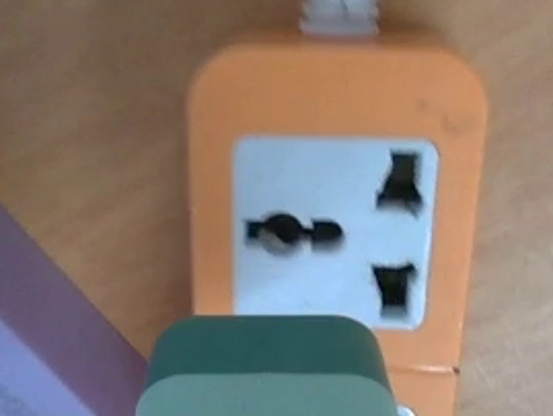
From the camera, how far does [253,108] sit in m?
0.13

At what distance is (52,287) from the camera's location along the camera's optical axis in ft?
0.56

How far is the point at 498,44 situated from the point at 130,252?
0.09m

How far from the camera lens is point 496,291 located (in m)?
0.17

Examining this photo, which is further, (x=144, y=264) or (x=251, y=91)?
(x=144, y=264)

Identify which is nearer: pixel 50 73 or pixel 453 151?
pixel 453 151

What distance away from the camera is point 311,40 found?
136 millimetres

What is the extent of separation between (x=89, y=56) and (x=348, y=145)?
0.06m

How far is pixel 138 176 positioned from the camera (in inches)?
6.68

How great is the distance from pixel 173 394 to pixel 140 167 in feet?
0.32

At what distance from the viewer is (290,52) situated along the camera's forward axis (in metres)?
0.13

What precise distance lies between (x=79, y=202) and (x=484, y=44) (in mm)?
88

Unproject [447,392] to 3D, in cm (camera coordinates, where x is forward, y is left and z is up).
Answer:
(14.5, -3.1, -3.4)

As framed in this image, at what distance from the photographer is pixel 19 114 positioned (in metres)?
0.17

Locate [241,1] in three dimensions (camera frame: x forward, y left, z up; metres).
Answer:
(0.158, 0.007, 0.039)

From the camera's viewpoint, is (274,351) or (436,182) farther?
(436,182)

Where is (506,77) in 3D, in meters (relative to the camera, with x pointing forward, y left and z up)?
(0.158, -0.044, 0.025)

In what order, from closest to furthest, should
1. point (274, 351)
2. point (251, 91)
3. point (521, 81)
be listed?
1. point (274, 351)
2. point (251, 91)
3. point (521, 81)

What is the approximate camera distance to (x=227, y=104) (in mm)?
133

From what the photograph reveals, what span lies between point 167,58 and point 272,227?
0.04 m

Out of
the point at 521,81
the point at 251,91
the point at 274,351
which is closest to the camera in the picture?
the point at 274,351

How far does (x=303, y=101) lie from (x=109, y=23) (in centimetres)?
5.0

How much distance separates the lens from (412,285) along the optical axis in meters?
0.14
